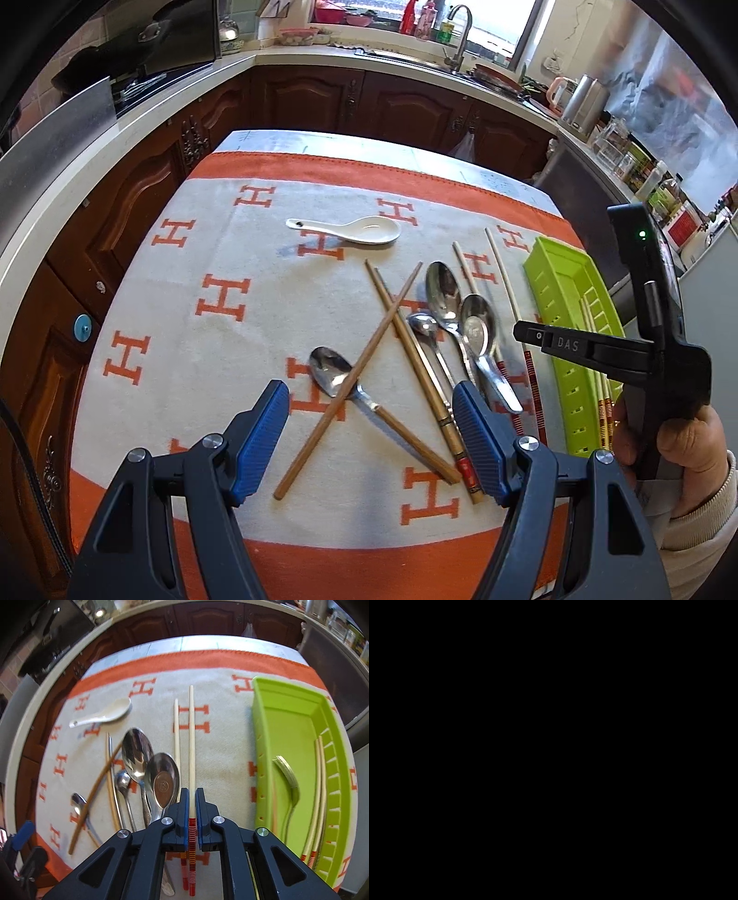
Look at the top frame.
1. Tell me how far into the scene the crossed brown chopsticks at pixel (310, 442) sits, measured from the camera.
0.181 m
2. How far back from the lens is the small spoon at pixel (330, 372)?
0.206 m
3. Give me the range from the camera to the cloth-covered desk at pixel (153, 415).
0.163 m
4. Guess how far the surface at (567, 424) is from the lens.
0.218 m
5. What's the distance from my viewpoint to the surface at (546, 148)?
0.807 m
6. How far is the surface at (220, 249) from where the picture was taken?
0.257 m
